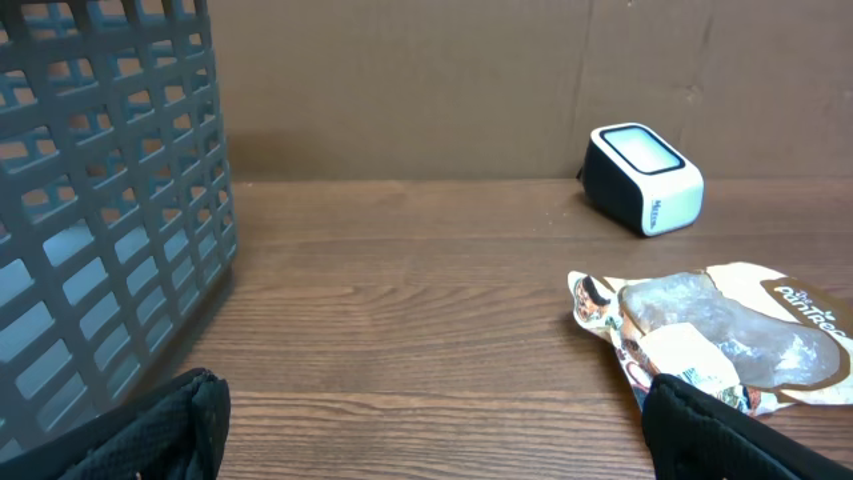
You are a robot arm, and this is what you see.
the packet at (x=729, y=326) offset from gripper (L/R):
Right: 8.2 in
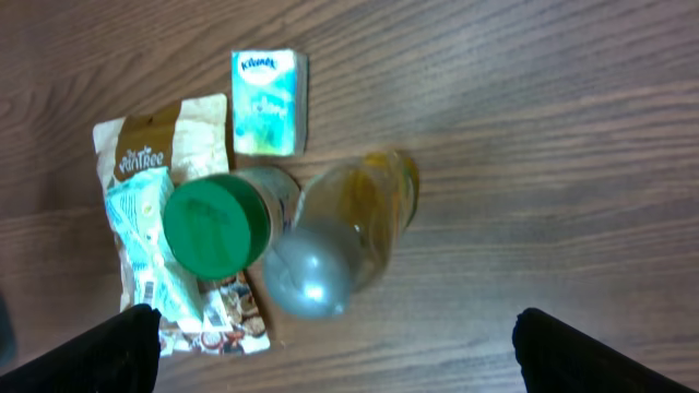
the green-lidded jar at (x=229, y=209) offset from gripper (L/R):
Left: 2.8 in
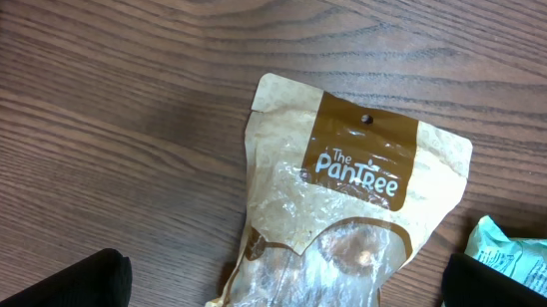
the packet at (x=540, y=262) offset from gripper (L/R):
Right: 6.9 in
